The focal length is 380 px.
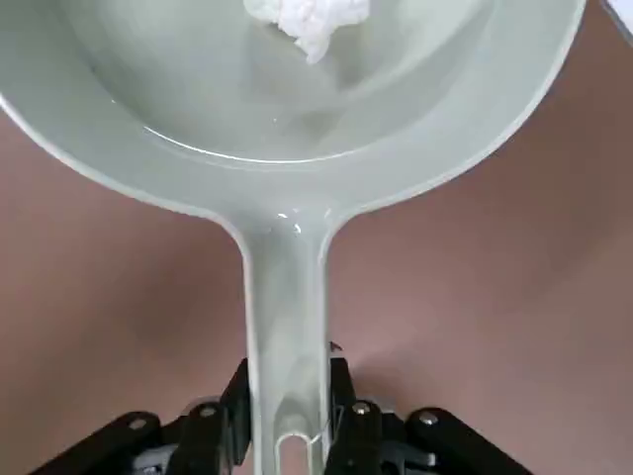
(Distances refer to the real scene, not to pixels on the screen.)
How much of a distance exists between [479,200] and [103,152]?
1.160 feet

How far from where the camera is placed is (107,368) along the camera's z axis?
43.1cm

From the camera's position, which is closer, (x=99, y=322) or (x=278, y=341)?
(x=278, y=341)

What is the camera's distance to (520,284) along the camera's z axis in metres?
0.409

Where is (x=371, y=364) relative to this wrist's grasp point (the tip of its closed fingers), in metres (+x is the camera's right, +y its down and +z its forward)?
(0.068, 0.085, 0.271)

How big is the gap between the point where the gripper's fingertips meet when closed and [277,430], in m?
0.027

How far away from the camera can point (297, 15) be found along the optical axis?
0.576 feet

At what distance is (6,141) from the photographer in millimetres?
390

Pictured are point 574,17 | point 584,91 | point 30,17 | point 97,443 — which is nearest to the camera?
point 97,443

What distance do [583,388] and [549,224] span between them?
0.195 meters

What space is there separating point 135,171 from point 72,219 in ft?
1.060

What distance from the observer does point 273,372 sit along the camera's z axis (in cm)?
13.3

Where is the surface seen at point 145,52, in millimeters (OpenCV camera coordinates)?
(-78, -85, 173)

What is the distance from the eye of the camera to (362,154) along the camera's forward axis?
0.567ft

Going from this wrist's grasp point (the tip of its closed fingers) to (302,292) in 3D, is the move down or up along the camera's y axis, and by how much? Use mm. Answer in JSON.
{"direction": "up", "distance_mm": 36}

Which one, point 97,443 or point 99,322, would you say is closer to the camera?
point 97,443

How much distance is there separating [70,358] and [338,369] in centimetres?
42.1

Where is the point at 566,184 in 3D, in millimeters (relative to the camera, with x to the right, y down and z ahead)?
(255, -56, 391)

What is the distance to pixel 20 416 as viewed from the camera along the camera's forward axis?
44.1 cm

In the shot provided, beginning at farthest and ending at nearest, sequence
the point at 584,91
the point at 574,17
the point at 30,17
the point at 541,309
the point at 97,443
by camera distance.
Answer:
the point at 541,309 > the point at 584,91 > the point at 30,17 > the point at 574,17 > the point at 97,443

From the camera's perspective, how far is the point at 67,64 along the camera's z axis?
160mm

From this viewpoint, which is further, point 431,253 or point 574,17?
point 431,253

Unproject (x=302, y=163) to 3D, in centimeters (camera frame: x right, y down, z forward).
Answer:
(-0.7, -3.5, 17.8)

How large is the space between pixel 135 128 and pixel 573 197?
1.347ft

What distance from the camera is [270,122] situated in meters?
0.181

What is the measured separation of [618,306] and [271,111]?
43.7cm

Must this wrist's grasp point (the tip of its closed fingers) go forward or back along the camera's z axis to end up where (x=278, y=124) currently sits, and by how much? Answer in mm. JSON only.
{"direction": "forward", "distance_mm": 26}
